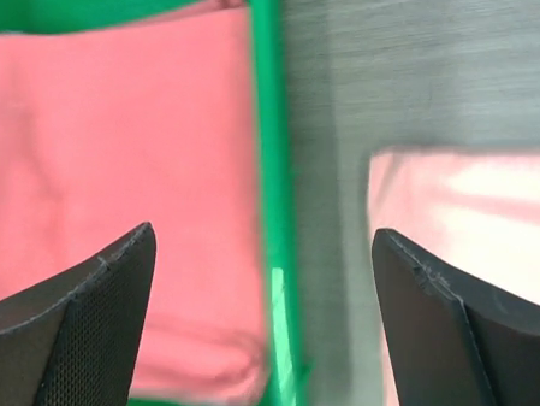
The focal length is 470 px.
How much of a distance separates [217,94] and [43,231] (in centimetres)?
15.9

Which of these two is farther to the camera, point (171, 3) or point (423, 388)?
point (171, 3)

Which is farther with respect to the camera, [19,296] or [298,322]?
[298,322]

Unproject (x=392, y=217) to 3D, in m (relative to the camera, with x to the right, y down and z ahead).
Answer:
(0.076, 0.009, 0.292)

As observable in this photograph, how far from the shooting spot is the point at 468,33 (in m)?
0.268

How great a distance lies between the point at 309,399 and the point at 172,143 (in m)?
0.192

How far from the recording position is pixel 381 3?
28.5cm

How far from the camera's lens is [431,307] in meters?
0.101

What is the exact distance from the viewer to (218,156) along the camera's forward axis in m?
0.301

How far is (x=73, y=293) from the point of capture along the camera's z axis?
3.73 inches

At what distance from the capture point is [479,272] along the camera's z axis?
27.4 centimetres

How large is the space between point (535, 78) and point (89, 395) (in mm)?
267

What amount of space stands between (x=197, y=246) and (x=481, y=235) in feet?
0.569

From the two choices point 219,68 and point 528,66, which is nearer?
point 528,66

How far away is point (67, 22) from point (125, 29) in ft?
0.291

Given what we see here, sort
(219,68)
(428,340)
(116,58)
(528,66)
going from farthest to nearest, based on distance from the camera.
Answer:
(116,58), (219,68), (528,66), (428,340)

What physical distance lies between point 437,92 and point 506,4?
6.1 cm

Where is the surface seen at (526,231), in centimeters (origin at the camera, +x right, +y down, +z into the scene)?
(14.5, 1.6, 26.4)

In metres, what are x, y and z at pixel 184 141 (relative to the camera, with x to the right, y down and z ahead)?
(-0.056, -0.040, 0.309)

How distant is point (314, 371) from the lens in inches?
12.51

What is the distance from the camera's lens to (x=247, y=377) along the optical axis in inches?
11.58

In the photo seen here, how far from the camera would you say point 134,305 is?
12.9cm

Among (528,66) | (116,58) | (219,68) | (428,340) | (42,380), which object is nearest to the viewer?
(42,380)
